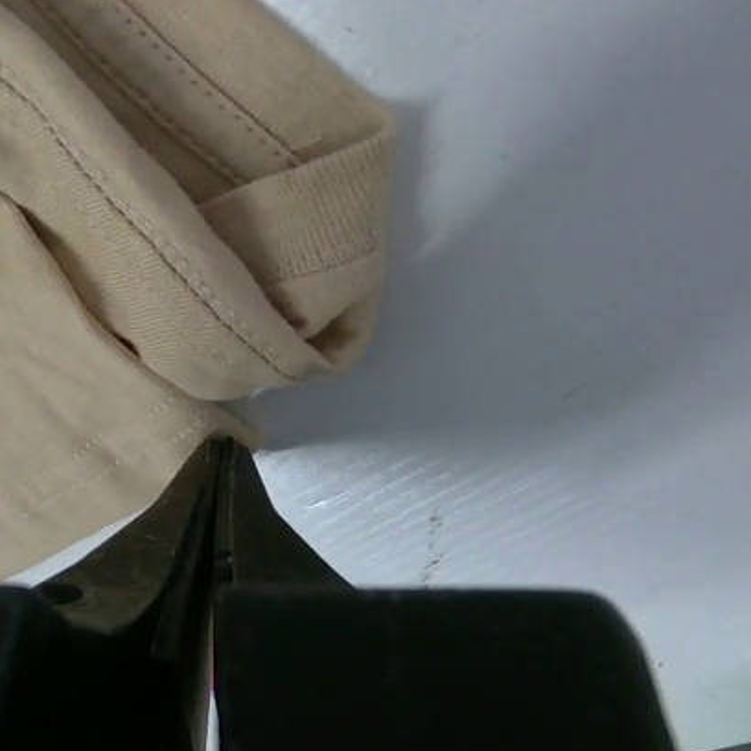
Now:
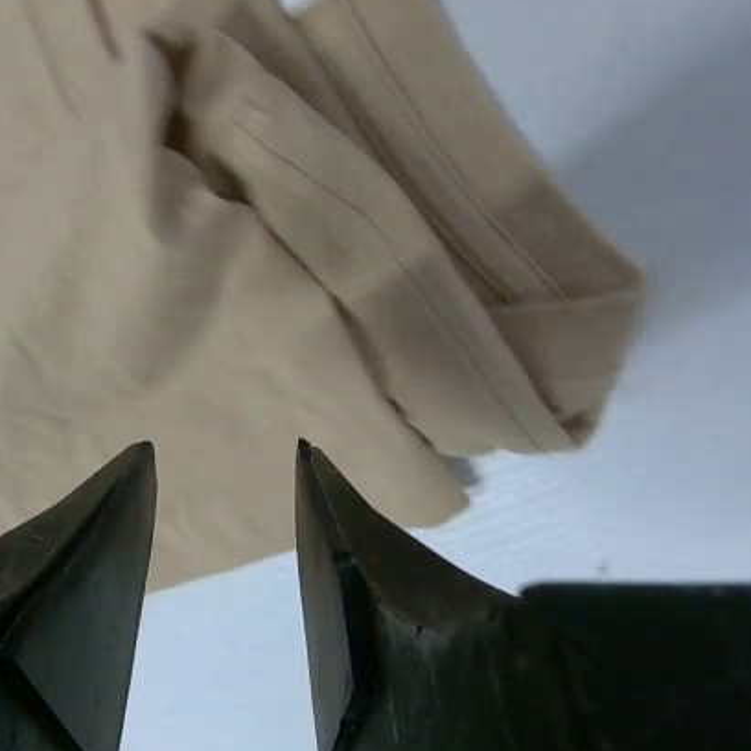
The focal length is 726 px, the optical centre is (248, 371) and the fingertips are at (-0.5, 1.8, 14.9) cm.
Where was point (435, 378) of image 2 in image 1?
[148, 298]
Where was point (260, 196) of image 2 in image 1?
out of view
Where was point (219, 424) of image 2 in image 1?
out of view
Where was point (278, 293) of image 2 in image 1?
out of view
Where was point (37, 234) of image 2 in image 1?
out of view
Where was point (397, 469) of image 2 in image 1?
[154, 421]
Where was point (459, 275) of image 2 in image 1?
[144, 151]
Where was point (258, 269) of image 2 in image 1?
out of view
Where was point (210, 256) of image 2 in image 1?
out of view
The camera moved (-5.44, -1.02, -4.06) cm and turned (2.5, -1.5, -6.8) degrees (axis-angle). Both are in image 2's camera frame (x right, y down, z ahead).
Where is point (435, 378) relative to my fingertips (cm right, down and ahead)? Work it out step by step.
Same point in image 1: (148, 298)
Lens distortion: small
Corrected for the turn = (148, 298) rotated by (-2.5, 1.5, 6.8) degrees = (175, 320)
Shift in x = 175 - 435 = -260 px
Pixels from centre = 175 - 248 = -73 px
Depth = (focal length * move right - pixels from centre * move ahead) / shift = (726 * (-5.44) - (-73) * (-4.06)) / (-260) = (-3949.44 - 296.38) / (-260) = -4245.82 / (-260) = 16.3 cm
Right of the camera = (x - centre x) * depth / focal length = (435 - 248) * 16.3 / 726 = 4.2 cm
Down from the camera = (y - centre y) * depth / focal length = (378 - 371) * 16.3 / 726 = 0.2 cm
Offset = (right, down, depth) - fingertips = (4.2, 0.2, 16.3) - (-0.5, 1.8, 14.9) = (4.7, -1.6, 1.4) cm
Would closing now pinch that exact spot? no
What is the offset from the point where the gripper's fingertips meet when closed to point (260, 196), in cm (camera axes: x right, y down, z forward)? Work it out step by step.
Same point in image 1: out of view, so can't triangulate
Depth by eye: about 15.8 cm
Right of the camera = (x - centre x) * depth / focal length = (260 - 248) * 15.8 / 726 = 0.3 cm
Down from the camera = (y - centre y) * depth / focal length = (196 - 371) * 15.8 / 726 = -3.8 cm
Offset = (right, down, depth) - fingertips = (0.3, -3.8, 15.8) - (-0.5, 1.8, 14.9) = (0.8, -5.6, 0.9) cm
Would closing now pinch that exact spot? no
